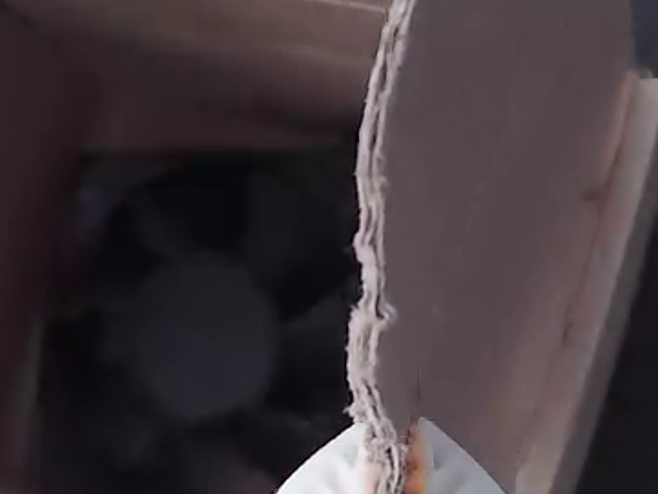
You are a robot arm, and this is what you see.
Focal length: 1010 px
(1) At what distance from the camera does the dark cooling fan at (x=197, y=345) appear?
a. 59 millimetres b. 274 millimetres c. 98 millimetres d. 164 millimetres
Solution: b
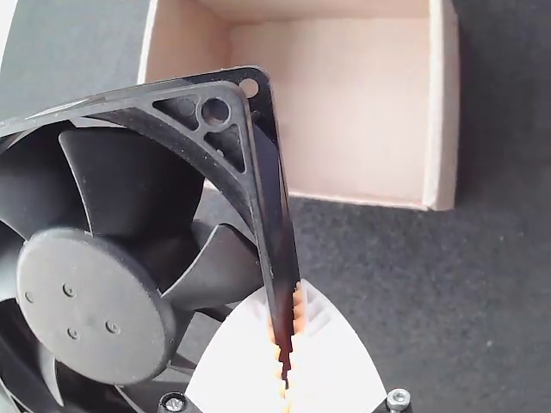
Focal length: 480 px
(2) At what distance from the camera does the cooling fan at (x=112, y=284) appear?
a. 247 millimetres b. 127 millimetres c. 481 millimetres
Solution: b
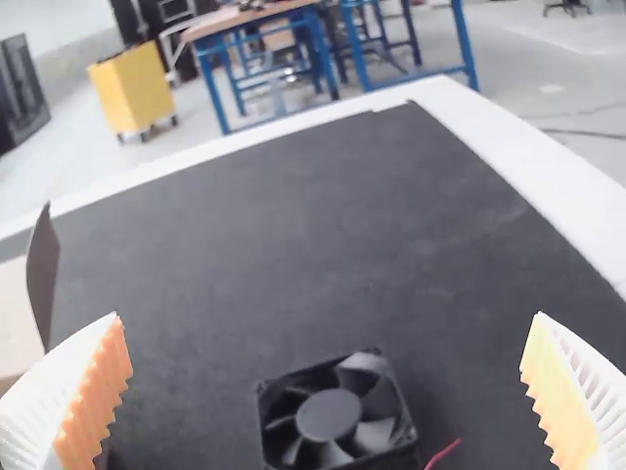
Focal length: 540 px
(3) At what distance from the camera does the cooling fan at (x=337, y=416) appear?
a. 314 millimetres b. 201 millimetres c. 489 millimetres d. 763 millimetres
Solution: a
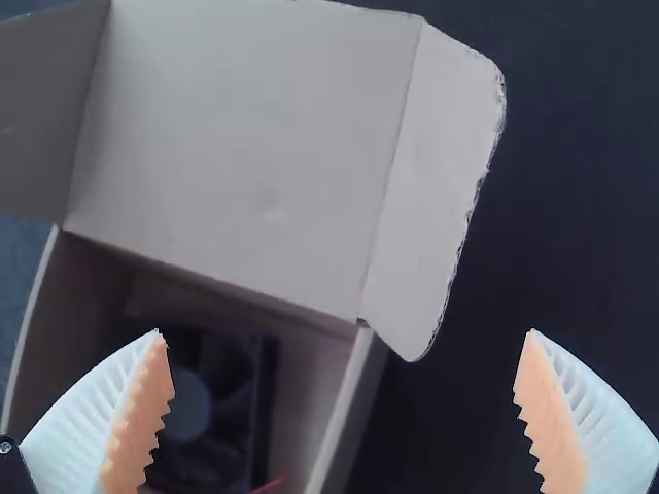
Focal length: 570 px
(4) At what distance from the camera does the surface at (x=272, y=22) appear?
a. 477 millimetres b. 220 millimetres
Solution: b
